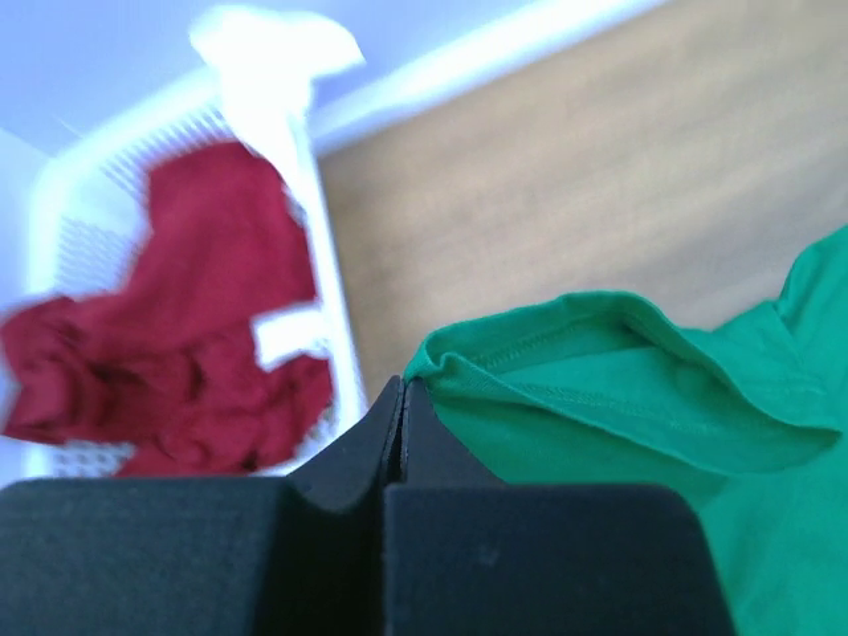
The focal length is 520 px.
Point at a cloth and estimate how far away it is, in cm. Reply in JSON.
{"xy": [146, 365], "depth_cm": 40.4}
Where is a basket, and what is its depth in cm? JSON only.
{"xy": [89, 219], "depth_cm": 47.8}
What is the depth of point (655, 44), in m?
0.442
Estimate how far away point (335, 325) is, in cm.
33.1
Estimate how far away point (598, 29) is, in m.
0.467
